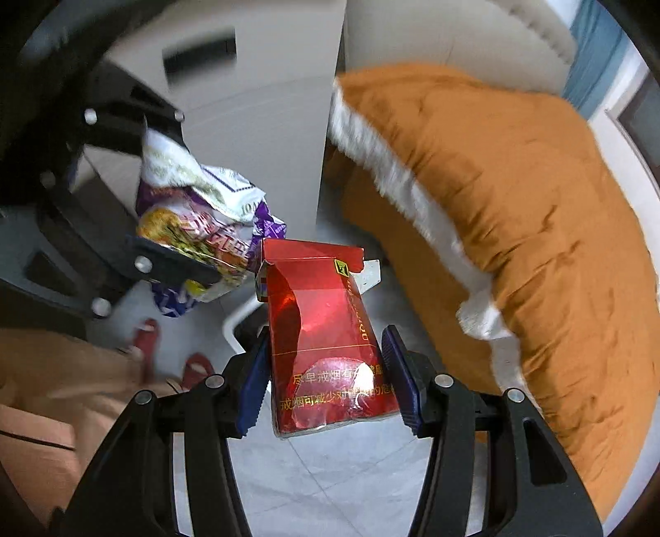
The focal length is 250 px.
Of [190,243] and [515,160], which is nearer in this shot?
[190,243]

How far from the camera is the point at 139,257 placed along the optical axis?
0.279ft

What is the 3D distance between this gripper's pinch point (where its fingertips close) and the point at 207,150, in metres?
0.280

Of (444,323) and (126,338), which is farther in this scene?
(126,338)

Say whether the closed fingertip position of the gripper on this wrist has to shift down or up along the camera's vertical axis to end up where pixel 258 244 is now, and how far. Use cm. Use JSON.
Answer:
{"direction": "up", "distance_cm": 5.0}

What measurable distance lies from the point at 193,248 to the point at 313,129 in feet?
0.989

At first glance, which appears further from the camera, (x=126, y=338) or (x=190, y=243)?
(x=126, y=338)

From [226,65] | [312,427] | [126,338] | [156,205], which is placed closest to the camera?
[312,427]

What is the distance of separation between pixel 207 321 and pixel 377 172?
0.631 meters

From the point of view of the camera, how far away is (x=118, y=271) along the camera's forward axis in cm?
7.4

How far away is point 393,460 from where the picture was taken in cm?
61.0

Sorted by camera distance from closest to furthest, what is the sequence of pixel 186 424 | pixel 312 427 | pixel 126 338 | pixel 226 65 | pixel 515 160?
1. pixel 186 424
2. pixel 312 427
3. pixel 226 65
4. pixel 515 160
5. pixel 126 338

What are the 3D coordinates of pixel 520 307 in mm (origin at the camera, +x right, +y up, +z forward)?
(312, -57, 315)

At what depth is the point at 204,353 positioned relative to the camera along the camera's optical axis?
2.212ft

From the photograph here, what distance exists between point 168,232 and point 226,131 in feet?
0.721

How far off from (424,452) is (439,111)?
941mm

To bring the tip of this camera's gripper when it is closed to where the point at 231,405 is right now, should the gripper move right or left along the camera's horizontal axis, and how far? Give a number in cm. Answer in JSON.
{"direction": "left", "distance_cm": 3.0}

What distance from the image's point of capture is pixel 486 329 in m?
0.371

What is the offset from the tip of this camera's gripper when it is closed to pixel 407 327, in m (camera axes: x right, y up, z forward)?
(0.262, -0.145, 0.643)

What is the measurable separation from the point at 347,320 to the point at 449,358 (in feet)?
2.038

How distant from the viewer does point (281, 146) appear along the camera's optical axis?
1.101ft

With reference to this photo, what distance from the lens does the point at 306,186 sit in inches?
18.08

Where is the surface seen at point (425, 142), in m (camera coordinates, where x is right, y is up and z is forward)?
(0.177, 0.229, 0.387)

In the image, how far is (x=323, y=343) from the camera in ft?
0.309

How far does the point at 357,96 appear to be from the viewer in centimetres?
44.5

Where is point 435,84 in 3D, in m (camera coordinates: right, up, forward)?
(0.262, 0.445, 0.439)

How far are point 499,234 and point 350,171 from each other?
0.462 m
